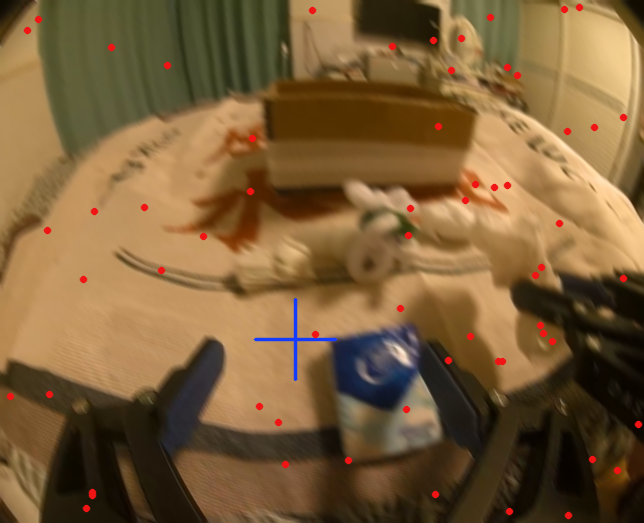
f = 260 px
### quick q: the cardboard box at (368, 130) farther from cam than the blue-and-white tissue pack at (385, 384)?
Yes.

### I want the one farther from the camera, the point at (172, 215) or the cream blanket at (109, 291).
point at (172, 215)

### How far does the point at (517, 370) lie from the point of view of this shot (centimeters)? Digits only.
13.5

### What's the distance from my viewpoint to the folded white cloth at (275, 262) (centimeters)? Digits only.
18.8

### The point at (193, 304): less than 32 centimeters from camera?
Yes.

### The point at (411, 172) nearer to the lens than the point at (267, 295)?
No.

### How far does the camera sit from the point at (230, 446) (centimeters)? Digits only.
10.3

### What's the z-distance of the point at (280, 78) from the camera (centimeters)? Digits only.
180.3

